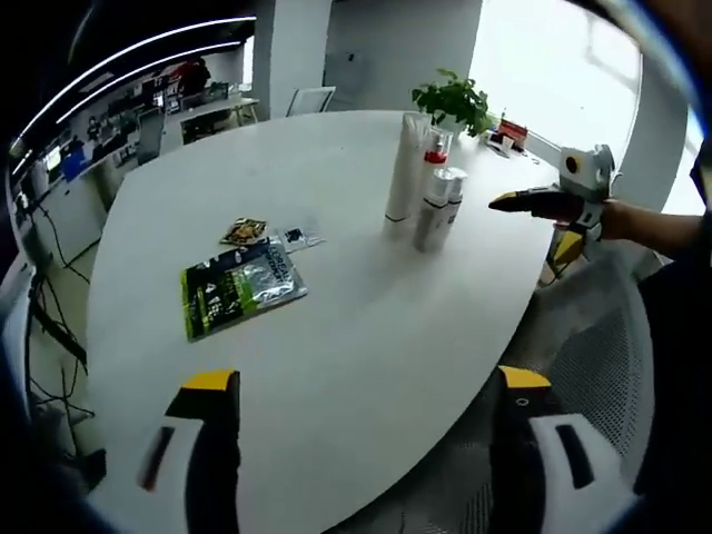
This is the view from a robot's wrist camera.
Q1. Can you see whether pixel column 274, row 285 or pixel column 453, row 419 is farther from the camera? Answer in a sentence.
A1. Checking pixel column 274, row 285 against pixel column 453, row 419, the farther from the camera turns out to be pixel column 274, row 285.

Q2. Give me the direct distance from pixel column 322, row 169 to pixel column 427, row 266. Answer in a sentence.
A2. From pixel column 322, row 169 to pixel column 427, row 266 it is 34.8 centimetres.

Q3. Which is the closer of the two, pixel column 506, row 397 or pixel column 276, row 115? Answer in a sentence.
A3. In the depth comparison of pixel column 506, row 397 and pixel column 276, row 115, the closer one is pixel column 506, row 397.

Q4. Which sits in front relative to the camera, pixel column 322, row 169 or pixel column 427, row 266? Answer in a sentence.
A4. Of pixel column 322, row 169 and pixel column 427, row 266, nearest the camera position is pixel column 427, row 266.

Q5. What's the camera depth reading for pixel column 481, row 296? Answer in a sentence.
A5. Judging by eye, pixel column 481, row 296 is 29.5 centimetres from the camera.

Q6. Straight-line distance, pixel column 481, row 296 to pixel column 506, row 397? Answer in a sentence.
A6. Taking depth into account, pixel column 481, row 296 and pixel column 506, row 397 are 25.0 centimetres apart.

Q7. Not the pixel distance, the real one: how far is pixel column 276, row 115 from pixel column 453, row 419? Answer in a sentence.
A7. The real-world distance between pixel column 276, row 115 and pixel column 453, row 419 is approximately 312.9 centimetres.

